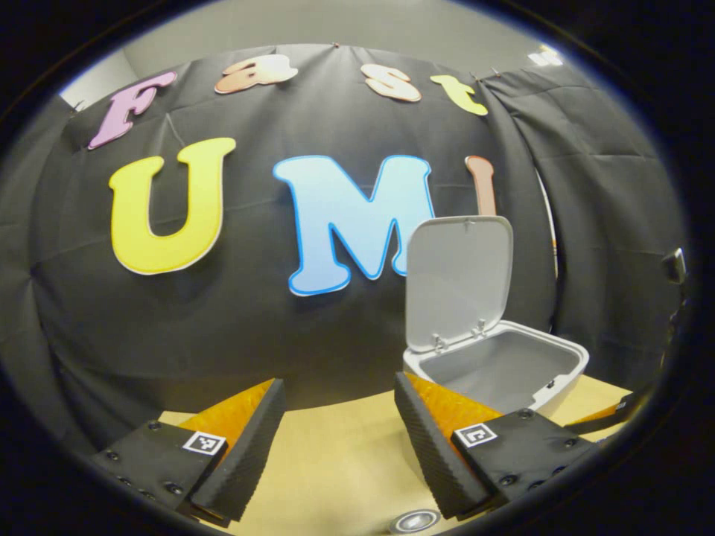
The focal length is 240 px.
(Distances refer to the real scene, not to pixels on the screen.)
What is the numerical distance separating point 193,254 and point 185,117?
43.2 centimetres

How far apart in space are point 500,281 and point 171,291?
2.030 feet

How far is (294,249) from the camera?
46.0cm

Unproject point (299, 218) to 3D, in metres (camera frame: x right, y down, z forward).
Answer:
(-0.115, -0.114, 0.456)

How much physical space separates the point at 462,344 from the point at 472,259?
0.473 ft

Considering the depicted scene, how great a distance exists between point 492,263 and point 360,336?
324 millimetres

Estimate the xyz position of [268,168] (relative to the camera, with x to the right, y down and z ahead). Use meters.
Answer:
(-0.185, -0.244, 0.443)

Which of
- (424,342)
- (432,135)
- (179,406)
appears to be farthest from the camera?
(432,135)

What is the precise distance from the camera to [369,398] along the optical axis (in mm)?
526

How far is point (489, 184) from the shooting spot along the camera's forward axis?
2.038ft

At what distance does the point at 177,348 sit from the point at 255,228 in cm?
35.3

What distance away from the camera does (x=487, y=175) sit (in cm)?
62.1

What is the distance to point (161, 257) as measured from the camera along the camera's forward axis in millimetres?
368

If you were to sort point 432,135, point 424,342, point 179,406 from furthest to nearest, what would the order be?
point 432,135, point 179,406, point 424,342

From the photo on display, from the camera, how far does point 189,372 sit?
393mm

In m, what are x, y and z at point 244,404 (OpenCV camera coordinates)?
(-0.053, 0.075, 0.087)

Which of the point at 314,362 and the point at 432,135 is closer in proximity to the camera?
the point at 314,362

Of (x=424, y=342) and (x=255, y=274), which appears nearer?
(x=424, y=342)

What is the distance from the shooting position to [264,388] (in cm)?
11.0

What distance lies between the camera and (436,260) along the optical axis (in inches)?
11.60

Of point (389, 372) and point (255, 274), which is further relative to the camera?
point (389, 372)

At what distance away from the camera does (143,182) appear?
0.344m

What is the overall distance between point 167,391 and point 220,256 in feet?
1.411
